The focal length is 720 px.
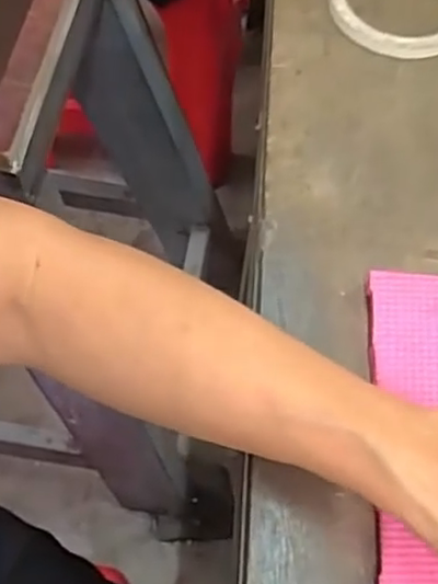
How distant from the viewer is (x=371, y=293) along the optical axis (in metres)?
0.383

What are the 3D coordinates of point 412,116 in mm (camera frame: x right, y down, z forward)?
(120, -109, 450)

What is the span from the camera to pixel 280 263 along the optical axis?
15.76 inches

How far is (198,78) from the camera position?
1.159 meters

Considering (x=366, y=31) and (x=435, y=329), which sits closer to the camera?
(x=435, y=329)

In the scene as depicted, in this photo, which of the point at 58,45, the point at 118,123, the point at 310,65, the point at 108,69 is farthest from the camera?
the point at 118,123

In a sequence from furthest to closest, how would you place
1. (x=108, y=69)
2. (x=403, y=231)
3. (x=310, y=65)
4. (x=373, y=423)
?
(x=108, y=69), (x=310, y=65), (x=403, y=231), (x=373, y=423)

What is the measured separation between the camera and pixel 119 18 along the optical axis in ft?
2.310

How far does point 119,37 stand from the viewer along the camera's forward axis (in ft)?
2.408

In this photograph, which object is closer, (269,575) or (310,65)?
(269,575)

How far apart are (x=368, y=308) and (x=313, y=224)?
6.2cm

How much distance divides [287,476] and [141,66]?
55.2cm

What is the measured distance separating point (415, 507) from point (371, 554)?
6.2 cm

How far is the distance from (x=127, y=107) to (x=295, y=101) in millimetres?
426

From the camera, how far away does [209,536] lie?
990 millimetres

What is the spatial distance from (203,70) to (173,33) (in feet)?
0.420

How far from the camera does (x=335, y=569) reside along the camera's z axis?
0.326 meters

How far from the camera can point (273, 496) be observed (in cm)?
33.7

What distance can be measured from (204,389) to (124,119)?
2.021 ft

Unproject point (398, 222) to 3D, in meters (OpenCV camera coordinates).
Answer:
(0.102, -0.039, 0.414)

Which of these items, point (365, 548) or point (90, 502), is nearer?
point (365, 548)

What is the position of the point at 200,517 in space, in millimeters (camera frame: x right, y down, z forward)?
(-25, 313, 994)

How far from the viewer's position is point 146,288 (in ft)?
1.038
